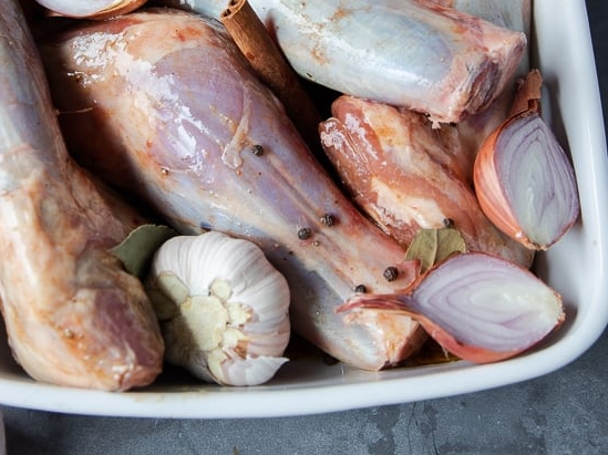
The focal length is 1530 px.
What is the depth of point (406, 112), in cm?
52.1
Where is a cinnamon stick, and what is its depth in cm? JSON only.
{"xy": [271, 66], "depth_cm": 52.6}
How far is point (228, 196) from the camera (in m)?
0.508
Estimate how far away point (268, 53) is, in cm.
52.2
